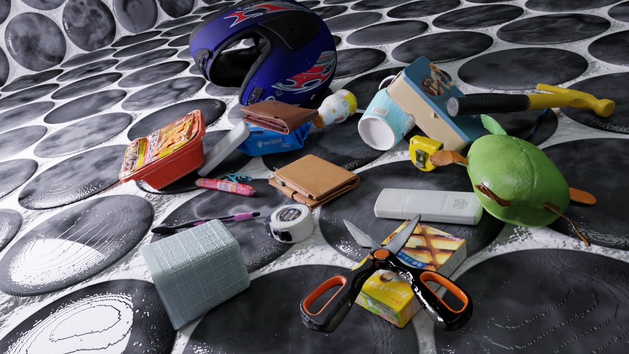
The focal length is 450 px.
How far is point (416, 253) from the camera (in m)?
0.534
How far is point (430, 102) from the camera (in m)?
0.746
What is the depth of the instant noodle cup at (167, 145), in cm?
90.9
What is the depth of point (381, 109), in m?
0.794
